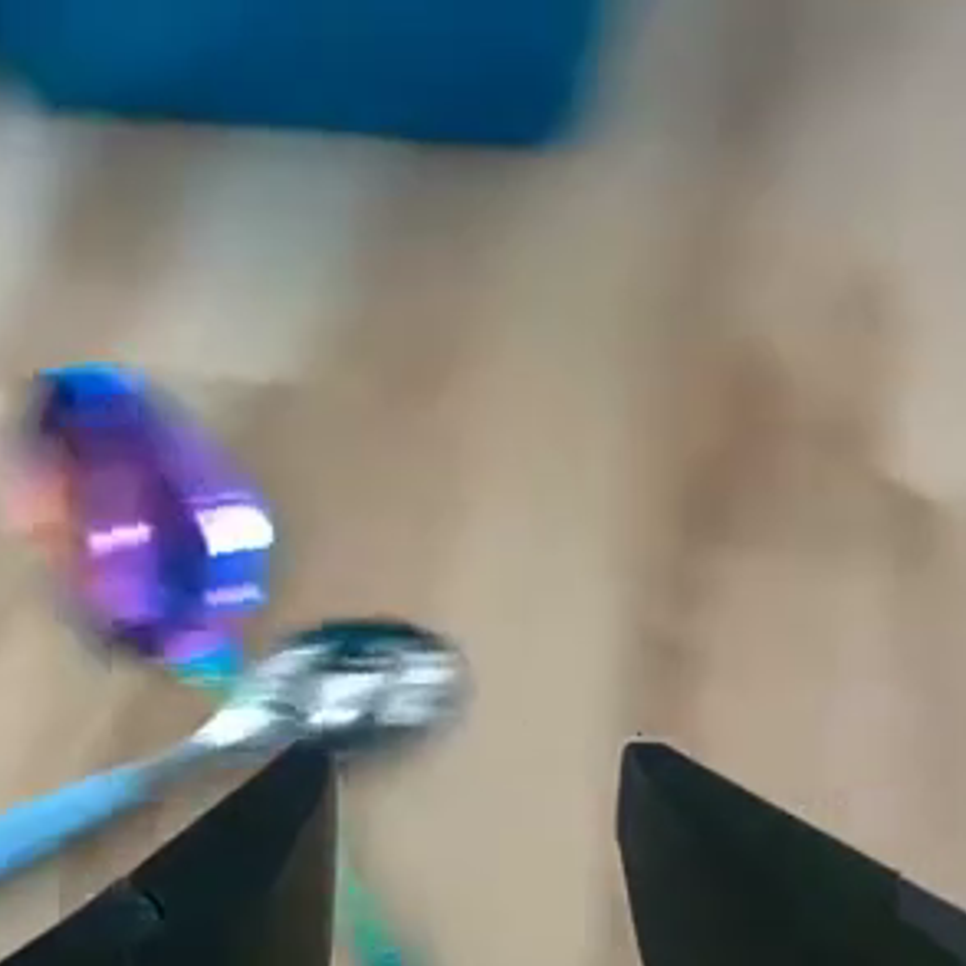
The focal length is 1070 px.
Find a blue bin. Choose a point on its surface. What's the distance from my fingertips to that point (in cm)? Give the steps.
Where the fingertips would meet: at (482, 787), depth ≈ 11.0 cm
Blue bin: at (458, 70), depth ≈ 25.7 cm
Ahead = object depth - fingertip depth = 25.7 - 11.0 = 14.7 cm
Right of the fingertips ≈ 0.8 cm
Down from the fingertips ≈ -14.8 cm
Distance = √(ahead² + right² + down²) = √(14.7² + 0.8² + (-14.8)²) = 20.9 cm
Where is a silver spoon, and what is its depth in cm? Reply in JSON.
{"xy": [356, 688], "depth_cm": 21.3}
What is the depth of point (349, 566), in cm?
23.0
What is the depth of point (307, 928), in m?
0.09
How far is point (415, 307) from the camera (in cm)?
25.9
